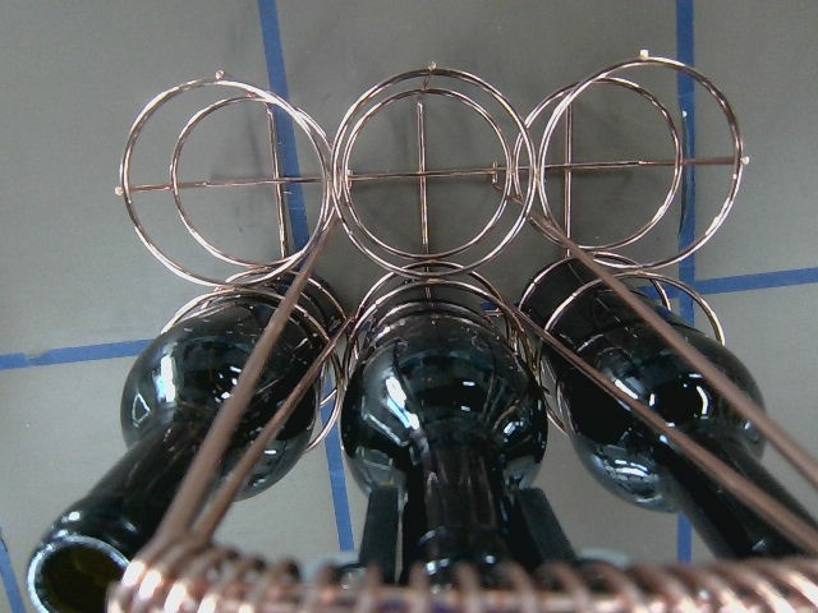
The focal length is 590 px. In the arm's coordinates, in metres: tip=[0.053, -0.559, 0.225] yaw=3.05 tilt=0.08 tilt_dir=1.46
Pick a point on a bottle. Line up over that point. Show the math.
Bottle: pixel (623, 454)
Spot straight below the gripper: (431, 335)
Error right in the image ≈ 0.058 m
Error up in the image ≈ 0.001 m
Image right, in the arm's axes = (cos(yaw), sin(yaw)) = (cos(3.05), sin(3.05)) = (-0.996, 0.091)
Image up, in the arm's axes = (-sin(yaw), cos(yaw)) = (-0.091, -0.996)
Move = error right · image right + error up · image up = 0.058 · (-0.996, 0.091) + 0.001 · (-0.091, -0.996) = (-0.058, 0.004) m
Target = tip + move = (0.053, -0.559) + (-0.058, 0.004) = (-0.005, -0.555) m
Distance to move = √((-0.058)² + 0.004²) = 0.058 m
Lined up to begin with (within 0.02 m)? 0.058 ≥ 0.02, so no
